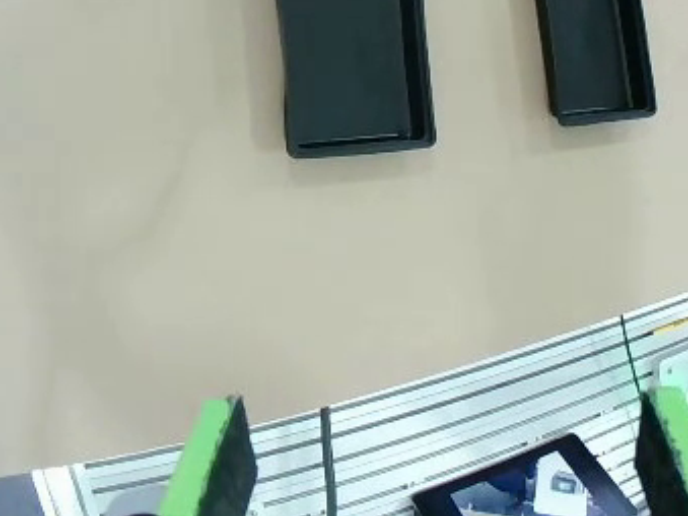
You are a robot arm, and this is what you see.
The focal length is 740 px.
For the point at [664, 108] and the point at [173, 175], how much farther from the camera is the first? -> 182 mm
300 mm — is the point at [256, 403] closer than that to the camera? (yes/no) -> No
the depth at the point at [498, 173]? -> 707 mm
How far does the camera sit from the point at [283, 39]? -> 607 mm
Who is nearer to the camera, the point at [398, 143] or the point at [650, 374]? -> The point at [398, 143]
